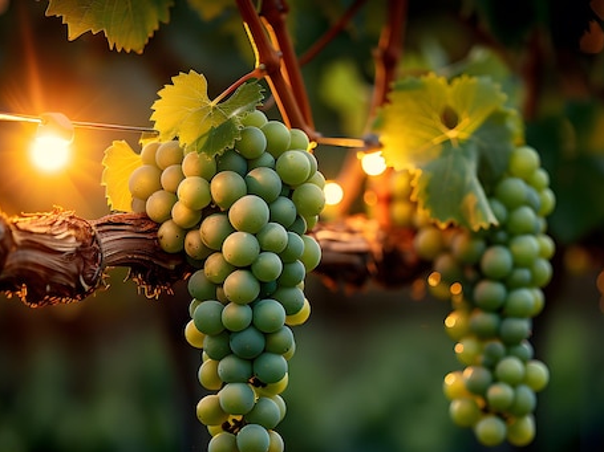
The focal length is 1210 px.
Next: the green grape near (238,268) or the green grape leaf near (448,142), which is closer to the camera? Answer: green grape
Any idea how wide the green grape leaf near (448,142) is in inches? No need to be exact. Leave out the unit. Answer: 3
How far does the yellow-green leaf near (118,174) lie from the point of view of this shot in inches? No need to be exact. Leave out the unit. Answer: 25
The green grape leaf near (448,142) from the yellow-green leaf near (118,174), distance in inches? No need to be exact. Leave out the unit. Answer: 8
